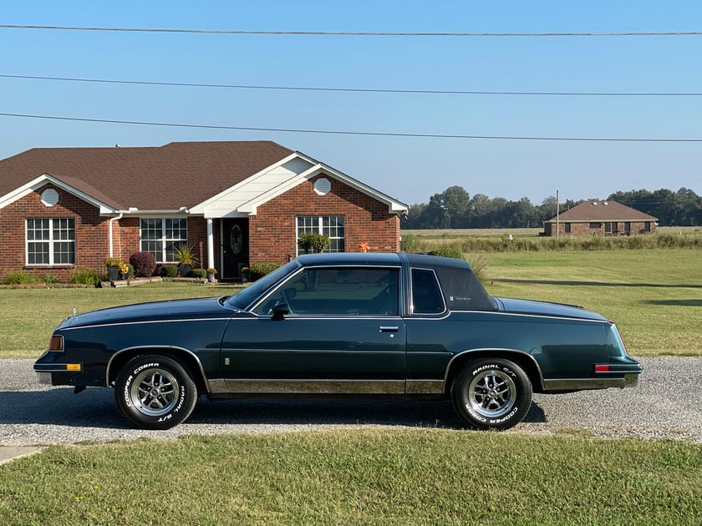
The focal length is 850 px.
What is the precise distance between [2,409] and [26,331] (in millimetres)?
7888

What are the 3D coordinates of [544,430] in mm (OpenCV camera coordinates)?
(1754, 1519, 7664)

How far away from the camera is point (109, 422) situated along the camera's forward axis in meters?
7.96

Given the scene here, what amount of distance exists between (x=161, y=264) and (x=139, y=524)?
26.7 meters

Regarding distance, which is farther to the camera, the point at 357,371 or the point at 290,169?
the point at 290,169

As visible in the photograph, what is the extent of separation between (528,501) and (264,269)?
23221 mm

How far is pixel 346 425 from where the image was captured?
7.82 meters

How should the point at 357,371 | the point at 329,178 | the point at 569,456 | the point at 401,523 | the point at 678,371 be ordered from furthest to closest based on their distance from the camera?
the point at 329,178 → the point at 678,371 → the point at 357,371 → the point at 569,456 → the point at 401,523

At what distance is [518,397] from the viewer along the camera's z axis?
25.1 feet

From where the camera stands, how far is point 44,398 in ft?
30.1

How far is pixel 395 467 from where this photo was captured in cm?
611

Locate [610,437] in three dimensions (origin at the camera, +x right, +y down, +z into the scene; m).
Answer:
(2.24, 1.51, 7.30)

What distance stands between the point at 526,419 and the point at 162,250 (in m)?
24.7

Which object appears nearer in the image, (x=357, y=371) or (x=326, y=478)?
(x=326, y=478)

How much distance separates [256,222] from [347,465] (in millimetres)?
24075

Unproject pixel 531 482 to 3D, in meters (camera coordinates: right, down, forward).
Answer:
(1.23, 1.50, 5.78)

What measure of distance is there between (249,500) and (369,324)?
8.70 ft

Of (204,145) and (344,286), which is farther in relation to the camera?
(204,145)

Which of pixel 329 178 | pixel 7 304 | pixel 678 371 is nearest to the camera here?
pixel 678 371

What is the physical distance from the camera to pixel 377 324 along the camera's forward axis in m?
7.71

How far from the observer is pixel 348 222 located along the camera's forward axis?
29.7 meters

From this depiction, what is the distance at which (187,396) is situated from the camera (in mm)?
7656

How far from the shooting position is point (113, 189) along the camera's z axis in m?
32.3
